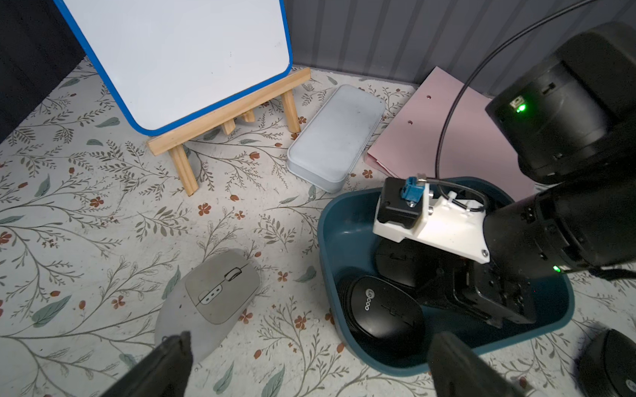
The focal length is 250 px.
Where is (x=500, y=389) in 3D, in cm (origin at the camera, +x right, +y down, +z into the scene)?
(4.7, 4.6, 6.7)

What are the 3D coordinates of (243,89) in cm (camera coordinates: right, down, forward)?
(-9.2, -12.5, 31.1)

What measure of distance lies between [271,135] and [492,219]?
306 millimetres

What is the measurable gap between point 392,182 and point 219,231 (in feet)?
0.677

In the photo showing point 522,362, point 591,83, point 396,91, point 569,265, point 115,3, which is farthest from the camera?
point 396,91

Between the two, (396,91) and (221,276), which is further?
(396,91)

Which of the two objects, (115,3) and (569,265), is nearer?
(569,265)

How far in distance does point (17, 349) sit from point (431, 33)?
0.697m

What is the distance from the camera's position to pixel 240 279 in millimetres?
252

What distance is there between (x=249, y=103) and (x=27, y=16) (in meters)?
0.413

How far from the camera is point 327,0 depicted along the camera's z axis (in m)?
0.458

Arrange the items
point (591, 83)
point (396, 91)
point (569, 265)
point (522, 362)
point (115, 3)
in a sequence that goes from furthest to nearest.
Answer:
point (396, 91) > point (522, 362) > point (115, 3) > point (569, 265) > point (591, 83)

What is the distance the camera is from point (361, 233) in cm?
32.3

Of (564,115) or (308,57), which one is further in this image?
(308,57)

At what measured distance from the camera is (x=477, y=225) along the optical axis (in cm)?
21.8

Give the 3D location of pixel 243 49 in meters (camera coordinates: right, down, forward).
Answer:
(-0.087, -0.162, 0.295)

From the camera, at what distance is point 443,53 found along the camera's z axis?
1.705 ft

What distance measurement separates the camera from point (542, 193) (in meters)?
0.187

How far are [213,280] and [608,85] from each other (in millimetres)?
301

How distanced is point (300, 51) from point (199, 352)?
0.519 meters

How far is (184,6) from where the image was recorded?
24.1 centimetres

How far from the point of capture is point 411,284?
29.3 cm

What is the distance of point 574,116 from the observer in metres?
0.155
